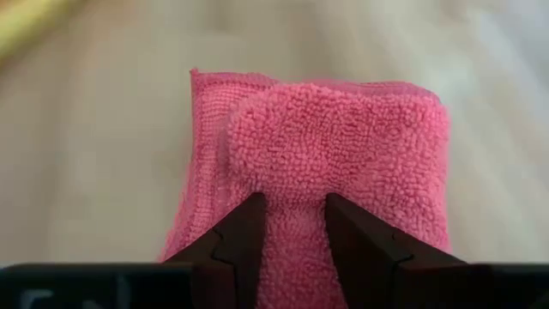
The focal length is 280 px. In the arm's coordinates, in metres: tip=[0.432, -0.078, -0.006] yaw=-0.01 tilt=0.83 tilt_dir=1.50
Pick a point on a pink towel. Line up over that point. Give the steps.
Pink towel: pixel (343, 146)
Spot straight below the gripper: (301, 203)
Gap right in the image ~ 0.016 m
Gap up in the image ~ 0.020 m
Image right, in the arm's axes = (cos(yaw), sin(yaw)) = (cos(-0.01), sin(-0.01)) = (1.000, -0.010)
Image up, in the arm's axes = (-sin(yaw), cos(yaw)) = (0.010, 1.000)
Move = gap right * image right + gap up * image up = 0.016 * (1.000, -0.010) + 0.020 * (0.010, 1.000) = (0.016, 0.020) m
Target = tip + move = (0.432, -0.078) + (0.016, 0.020) = (0.448, -0.058) m
Length of the move = sqrt(0.016**2 + 0.020**2) = 0.026 m
Lined up before the move (within 0.02 m)? 0.026 >= 0.02, so no
